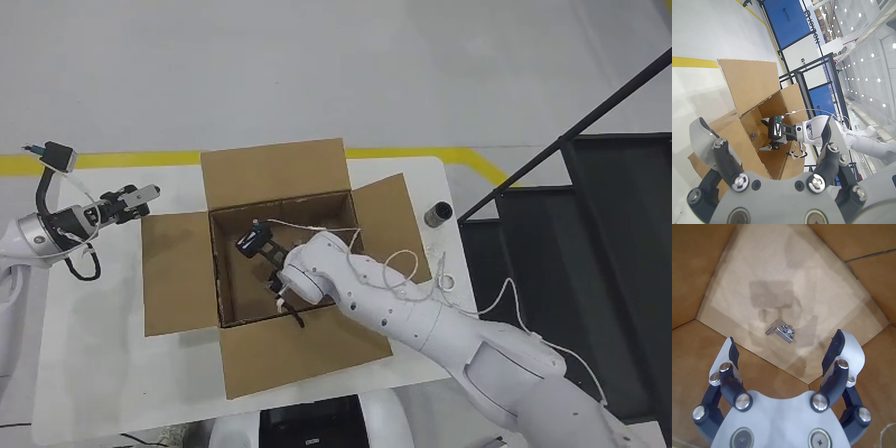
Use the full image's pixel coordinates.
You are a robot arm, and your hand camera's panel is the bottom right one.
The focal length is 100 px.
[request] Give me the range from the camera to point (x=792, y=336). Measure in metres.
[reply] around 0.17 metres
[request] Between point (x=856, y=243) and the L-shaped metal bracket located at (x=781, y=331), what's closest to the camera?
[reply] point (x=856, y=243)
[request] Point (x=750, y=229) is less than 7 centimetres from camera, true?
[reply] no
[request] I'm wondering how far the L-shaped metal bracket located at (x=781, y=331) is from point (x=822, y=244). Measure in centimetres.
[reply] around 13 centimetres
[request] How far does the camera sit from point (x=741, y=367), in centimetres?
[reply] around 18 centimetres
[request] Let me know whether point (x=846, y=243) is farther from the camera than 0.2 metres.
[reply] no
